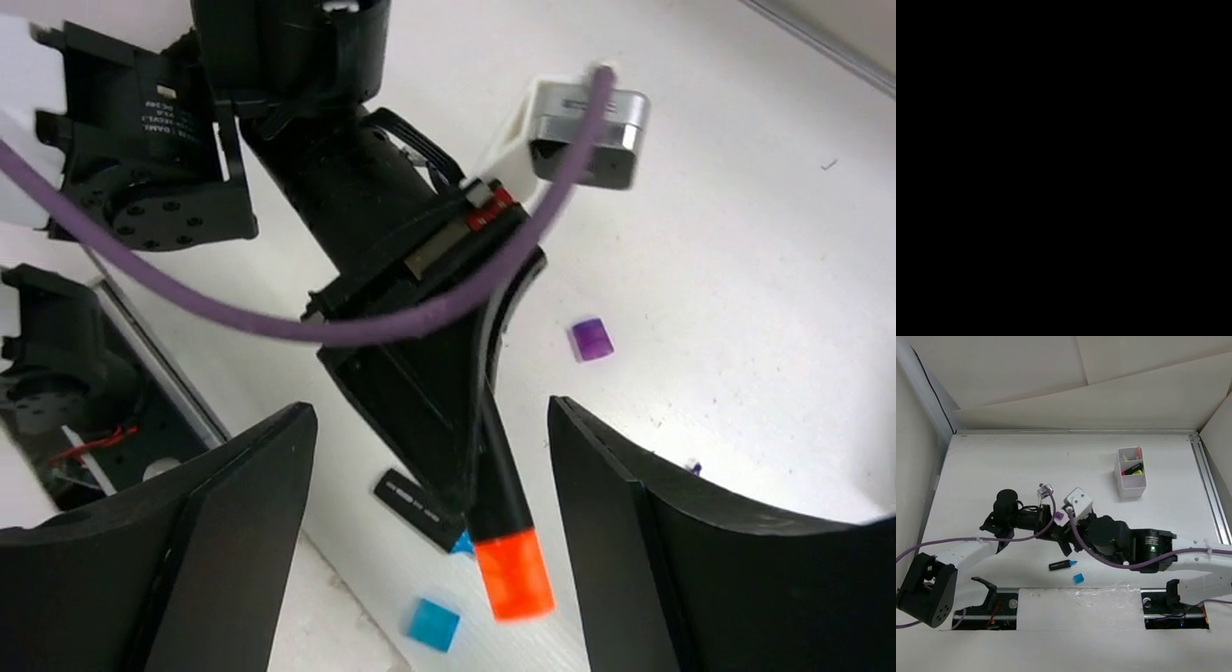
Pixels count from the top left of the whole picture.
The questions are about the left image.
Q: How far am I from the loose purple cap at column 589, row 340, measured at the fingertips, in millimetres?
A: 325 mm
